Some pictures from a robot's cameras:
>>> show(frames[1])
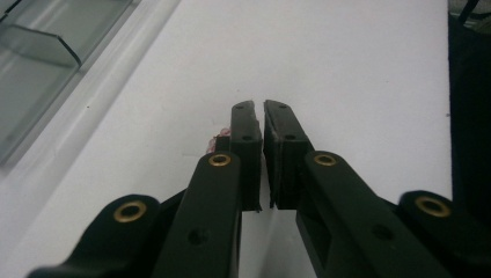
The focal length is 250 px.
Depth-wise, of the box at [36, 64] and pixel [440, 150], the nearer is pixel [440, 150].
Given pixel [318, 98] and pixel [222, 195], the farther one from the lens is pixel [318, 98].
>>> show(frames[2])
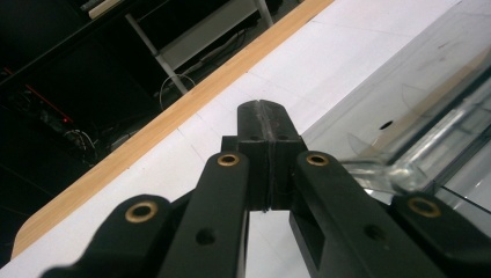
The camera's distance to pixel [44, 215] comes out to 36.5 centimetres.
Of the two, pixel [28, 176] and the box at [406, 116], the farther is pixel [28, 176].
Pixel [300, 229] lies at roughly 8.2 centimetres from the camera.
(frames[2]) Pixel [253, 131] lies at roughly 9.8 centimetres from the camera.
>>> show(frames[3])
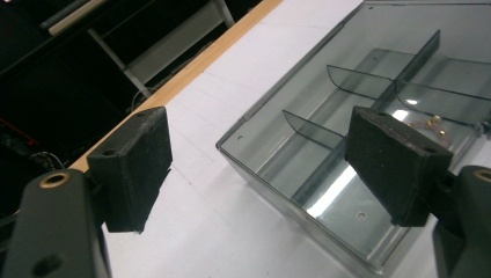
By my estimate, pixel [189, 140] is 27.7 centimetres from the camera.
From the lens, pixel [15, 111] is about 144.2 centimetres away.
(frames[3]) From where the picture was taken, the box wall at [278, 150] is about 21.4 centimetres away.
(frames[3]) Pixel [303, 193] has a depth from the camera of 16.5 centimetres.
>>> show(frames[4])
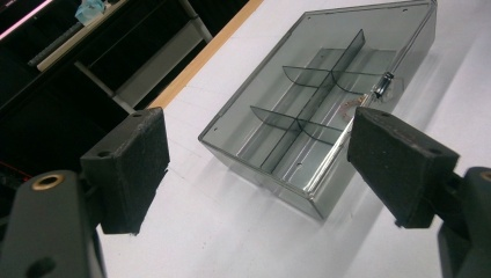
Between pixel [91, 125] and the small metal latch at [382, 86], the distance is 161.8 centimetres.
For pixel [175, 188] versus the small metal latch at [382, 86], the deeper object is pixel [175, 188].
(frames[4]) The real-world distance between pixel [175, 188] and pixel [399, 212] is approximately 23.4 centimetres.
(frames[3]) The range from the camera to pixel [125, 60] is 145.0 centimetres.
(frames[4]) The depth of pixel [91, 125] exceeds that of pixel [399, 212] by 136.9 centimetres.
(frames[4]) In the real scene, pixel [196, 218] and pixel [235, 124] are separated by 9.7 centimetres, point to point.
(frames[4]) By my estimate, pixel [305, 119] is 22.4 centimetres from the camera.
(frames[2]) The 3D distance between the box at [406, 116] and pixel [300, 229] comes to 16.5 centimetres.
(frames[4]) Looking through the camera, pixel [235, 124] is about 25.0 centimetres away.
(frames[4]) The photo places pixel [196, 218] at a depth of 23.5 centimetres.
